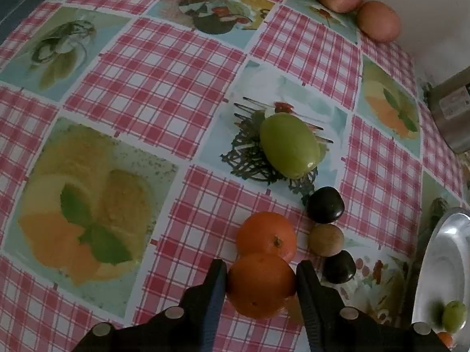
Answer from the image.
Considering only the orange near (262, 282) and the dark fruit near (324, 207), is the dark fruit near (324, 207) in the foreground or the background?
a) the foreground b) the background
b) the background
Measuring distance in pixels from the image's bottom edge, which of the green fruit near (291, 147) or the orange near (262, 282) is closer?
a) the orange b) the green fruit
a) the orange
Which statement about distance from the camera is false: the orange near (262, 282) is nearer or the dark fruit near (324, 207) is nearer?
a) the orange is nearer b) the dark fruit is nearer
b) the dark fruit is nearer
If you ran np.flipud on the photo, which side would the dark fruit near (324, 207) appear on, left or right?
a) left b) right
b) right
Cropping in from just one edge, from which edge, bottom or top, would the orange near (262, 282) survive longer than the green fruit near (291, 147)?
a) top b) bottom
a) top
